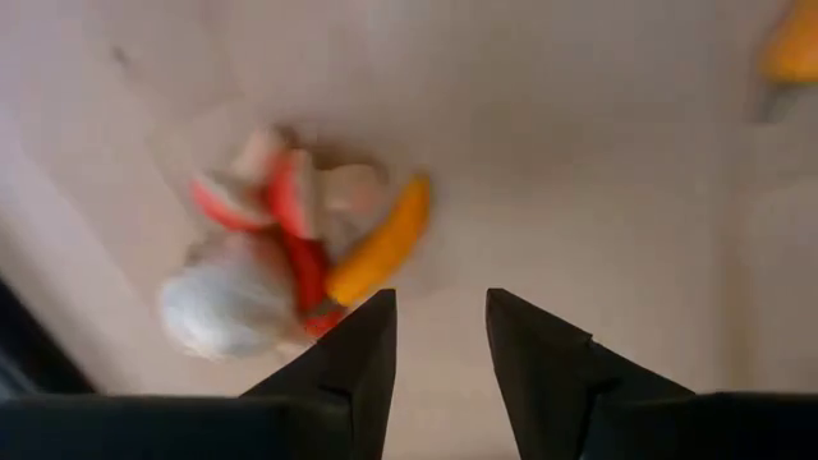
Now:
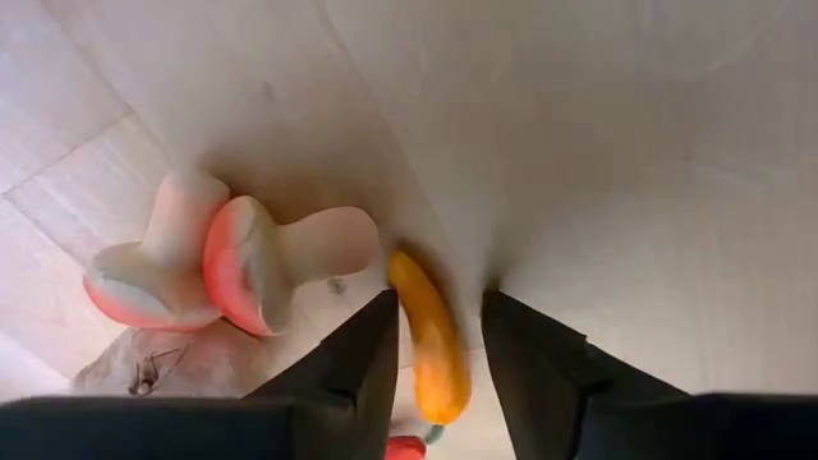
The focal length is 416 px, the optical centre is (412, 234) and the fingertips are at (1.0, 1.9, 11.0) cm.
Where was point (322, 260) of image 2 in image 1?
[344, 195]
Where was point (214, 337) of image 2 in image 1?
[268, 239]
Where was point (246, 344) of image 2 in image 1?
[288, 244]
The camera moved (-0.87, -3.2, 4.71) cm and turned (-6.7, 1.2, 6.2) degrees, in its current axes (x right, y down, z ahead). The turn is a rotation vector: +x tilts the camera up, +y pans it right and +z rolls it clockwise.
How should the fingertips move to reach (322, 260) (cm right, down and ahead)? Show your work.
Match in image 1: (344, 195)
Lens distortion: small
Corrected for the turn = (344, 195) rotated by (6.7, -1.2, -6.2) degrees = (327, 153)
Parallax in y = 153 − 260 = -107 px
Pixels from centre = 153 − 234 = -81 px
Depth = (focal length × move down − pixels from centre × move ahead) ÷ parallax = (416 × (-3.2) − (-81) × 4.71) ÷ (-107) = (-1331.2 − (-381.51)) ÷ (-107) = -949.69 ÷ (-107) = 8.9 cm
Right of the camera = (x − centre x) × depth ÷ focal length = (322 − 412) × 8.9 ÷ 416 = -1.9 cm
Down from the camera = (y − centre y) × depth ÷ focal length = (260 − 234) × 8.9 ÷ 416 = 0.6 cm
Offset = (right, down, depth) − fingertips = (-1.9, 0.6, 8.9) − (1.0, 1.9, 11.0) = (-2.9, -1.3, -2.1) cm
Would the fingertips close on that exact spot? no
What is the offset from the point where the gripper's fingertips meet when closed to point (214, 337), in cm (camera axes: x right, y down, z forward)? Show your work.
Match in image 1: (268, 239)
Lens distortion: small
Corrected for the turn = (268, 239) rotated by (6.7, -1.2, -6.2) degrees = (256, 206)
Parallax in y = 206 − 337 = -131 px
Pixels from centre = 206 − 234 = -28 px
Depth = (focal length × move down − pixels from centre × move ahead) ÷ parallax = (416 × (-3.2) − (-28) × 4.71) ÷ (-131) = (-1331.2 − (-131.88)) ÷ (-131) = -1199.32 ÷ (-131) = 9.2 cm
Right of the camera = (x − centre x) × depth ÷ focal length = (214 − 412) × 9.2 ÷ 416 = -4.4 cm
Down from the camera = (y − centre y) × depth ÷ focal length = (337 − 234) × 9.2 ÷ 416 = 2.3 cm
Offset = (right, down, depth) − fingertips = (-4.4, 2.3, 9.2) − (1.0, 1.9, 11.0) = (-5.4, 0.4, -1.8) cm
Would the fingertips close on that exact spot? no
